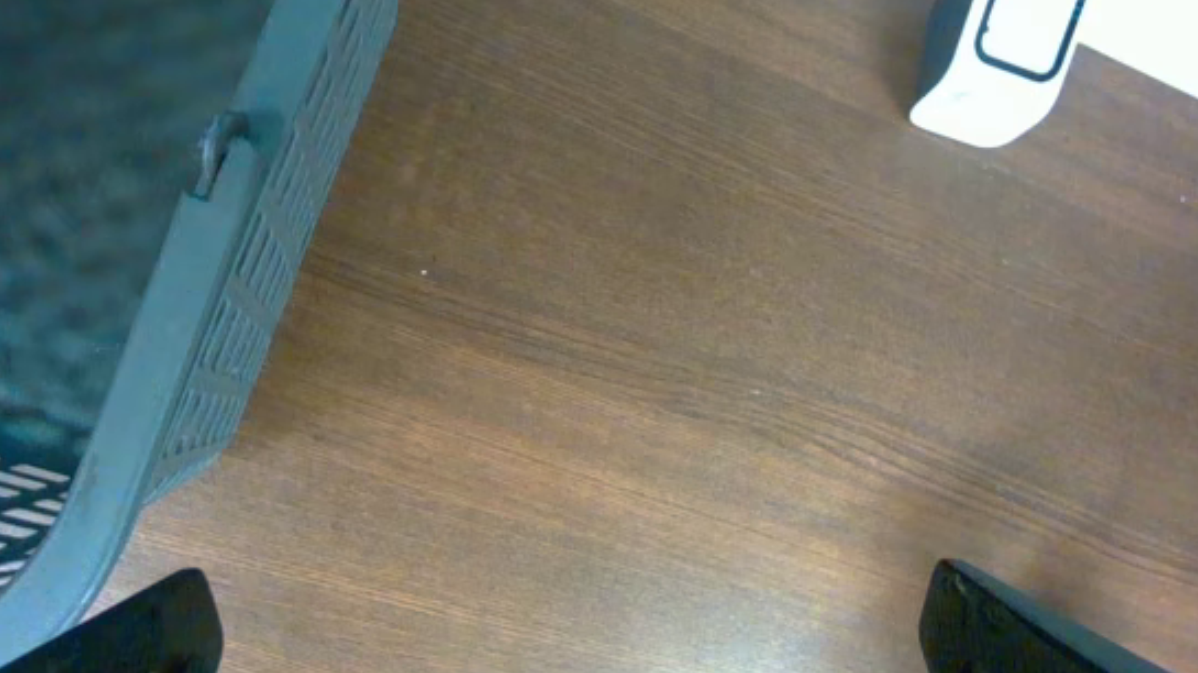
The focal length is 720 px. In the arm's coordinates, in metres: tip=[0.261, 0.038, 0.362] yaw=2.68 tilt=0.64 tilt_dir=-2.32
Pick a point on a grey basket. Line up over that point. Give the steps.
Grey basket: pixel (82, 293)
Going straight down, the gripper lands at: (450, 491)
Error right in the picture ≈ -0.225 m
Error up in the picture ≈ 0.115 m
Picture right, in the arm's axes = (cos(yaw), sin(yaw)) = (cos(2.68), sin(2.68)) = (-0.895, 0.445)
Picture up, in the arm's axes = (-sin(yaw), cos(yaw)) = (-0.445, -0.895)
Move = error right × picture right + error up × picture up = -0.225 × (-0.895, 0.445) + 0.115 × (-0.445, -0.895) = (0.150, -0.203) m
Goal = tip + move = (0.261, 0.038) + (0.150, -0.203) = (0.411, -0.165) m
Distance to move = √(0.150² + (-0.203)²) = 0.252 m
Lined up already (within 0.02 m)? 0.252 ≥ 0.02, so no
